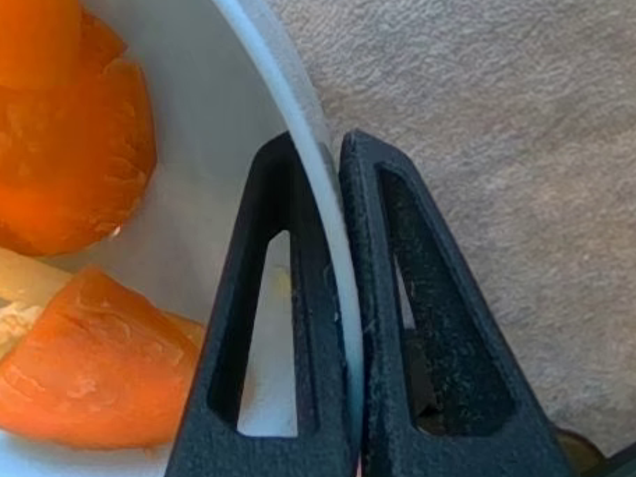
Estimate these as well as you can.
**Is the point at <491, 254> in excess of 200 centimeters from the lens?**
no

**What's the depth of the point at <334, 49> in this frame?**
about 73.6 centimeters

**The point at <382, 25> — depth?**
about 73.0 centimeters

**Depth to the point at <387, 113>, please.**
about 75.1 centimeters

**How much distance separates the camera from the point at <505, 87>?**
about 74.6 centimeters

